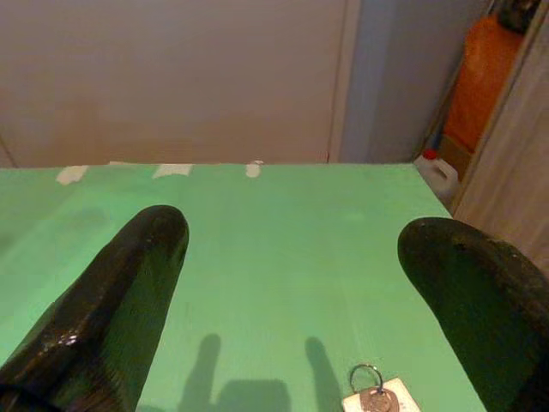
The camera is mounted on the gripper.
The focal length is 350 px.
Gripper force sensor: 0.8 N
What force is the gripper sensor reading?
0.8 N

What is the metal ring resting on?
The metal ring is on the green surface, next to a pale tag-like item.

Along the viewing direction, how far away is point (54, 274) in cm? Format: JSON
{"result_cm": 33.5}

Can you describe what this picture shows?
Two dark gripper fingers reach over a green tabletop with a metal ring and a pale tag-like item near the bottom edge, and a plain wall or panel stands behind.

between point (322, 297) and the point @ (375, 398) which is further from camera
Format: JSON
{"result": "point (322, 297)"}

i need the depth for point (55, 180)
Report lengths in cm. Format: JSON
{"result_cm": 47.0}

